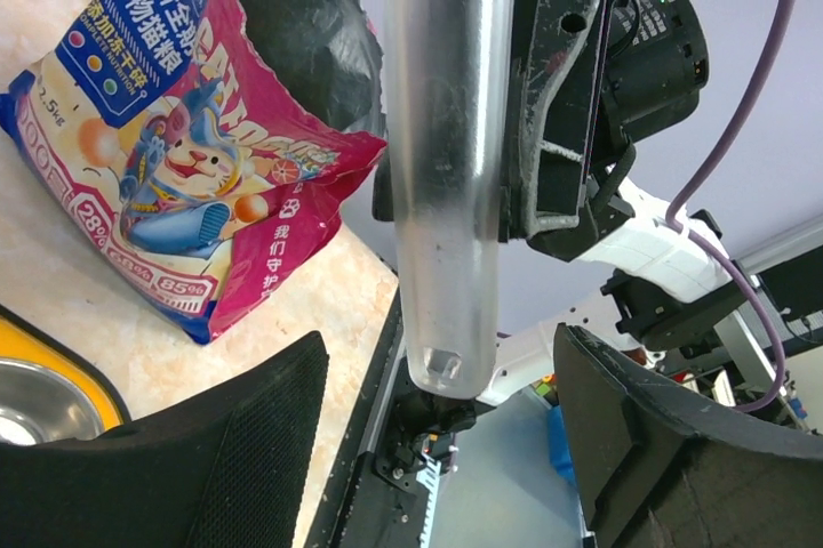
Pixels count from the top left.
gripper tip distance to the pet food bag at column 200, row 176: 0.290 m
range to the bowl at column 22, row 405 from gripper tips: 0.383 m
